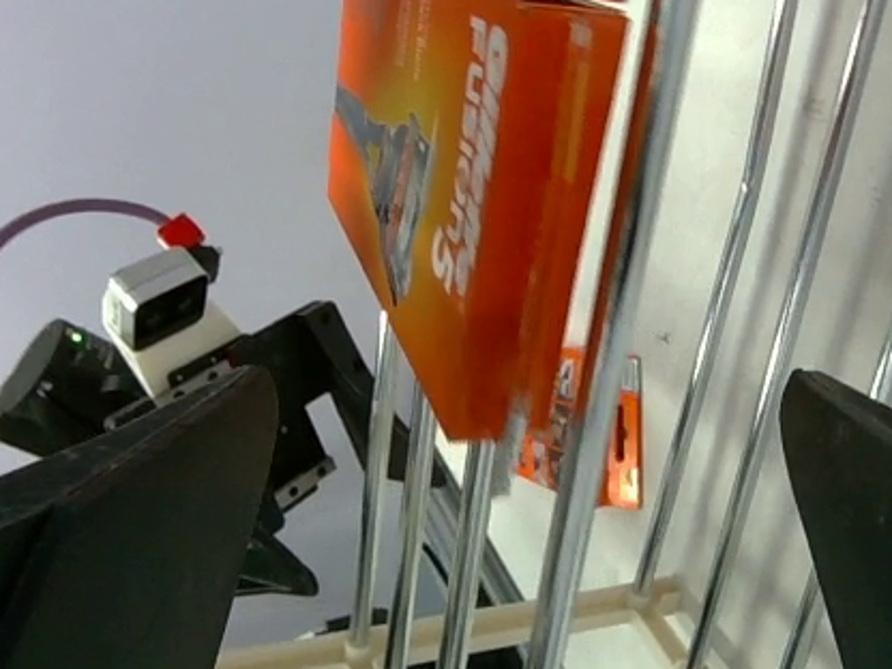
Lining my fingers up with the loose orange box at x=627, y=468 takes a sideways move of 0.06 metres to the right.
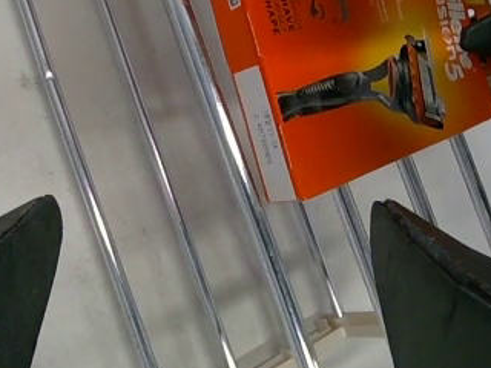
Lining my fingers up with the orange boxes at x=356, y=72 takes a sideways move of 0.06 metres to the right.
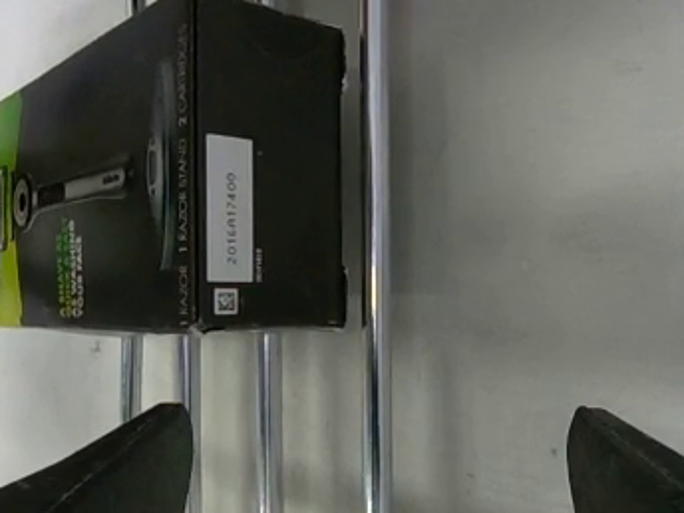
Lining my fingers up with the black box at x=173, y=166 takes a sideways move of 0.05 metres to the left.
